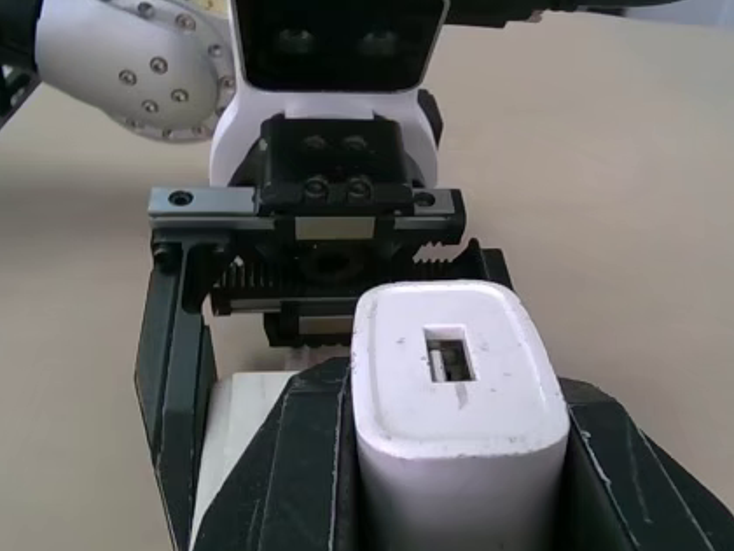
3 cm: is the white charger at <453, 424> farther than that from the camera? yes
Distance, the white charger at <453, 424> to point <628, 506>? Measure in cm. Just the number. 1.8
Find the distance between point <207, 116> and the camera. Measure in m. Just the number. 0.249
